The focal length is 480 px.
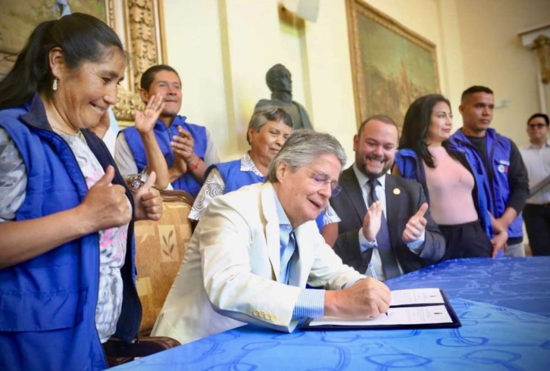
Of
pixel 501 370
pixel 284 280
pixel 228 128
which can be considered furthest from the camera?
pixel 228 128

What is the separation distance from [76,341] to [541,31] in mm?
9439

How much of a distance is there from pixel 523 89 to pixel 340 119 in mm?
4876

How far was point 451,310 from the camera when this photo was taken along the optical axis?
52.1 inches

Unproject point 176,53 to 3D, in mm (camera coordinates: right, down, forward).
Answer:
(-819, -1093, 3947)

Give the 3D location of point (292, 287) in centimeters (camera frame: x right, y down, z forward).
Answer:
(5, 28, 131)

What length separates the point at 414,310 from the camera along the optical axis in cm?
137

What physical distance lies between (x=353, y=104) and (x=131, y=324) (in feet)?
16.8

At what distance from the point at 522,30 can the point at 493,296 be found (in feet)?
28.4

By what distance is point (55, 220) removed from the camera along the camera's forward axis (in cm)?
121

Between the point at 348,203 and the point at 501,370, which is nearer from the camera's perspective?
the point at 501,370

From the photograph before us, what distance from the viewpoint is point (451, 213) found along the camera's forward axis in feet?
9.76

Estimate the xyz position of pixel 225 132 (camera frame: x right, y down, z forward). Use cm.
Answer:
(-45, -48, 434)

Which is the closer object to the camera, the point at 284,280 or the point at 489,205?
the point at 284,280

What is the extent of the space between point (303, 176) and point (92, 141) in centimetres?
74

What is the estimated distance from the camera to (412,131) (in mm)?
3389

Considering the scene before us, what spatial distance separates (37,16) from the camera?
2896 millimetres

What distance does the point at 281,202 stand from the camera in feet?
5.77

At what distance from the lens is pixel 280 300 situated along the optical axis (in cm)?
126

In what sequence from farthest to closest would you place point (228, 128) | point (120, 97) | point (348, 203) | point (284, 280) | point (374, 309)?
point (228, 128) → point (120, 97) → point (348, 203) → point (284, 280) → point (374, 309)

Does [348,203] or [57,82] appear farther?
[348,203]

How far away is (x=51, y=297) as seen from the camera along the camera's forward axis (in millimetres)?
1233

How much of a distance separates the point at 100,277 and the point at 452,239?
219 centimetres
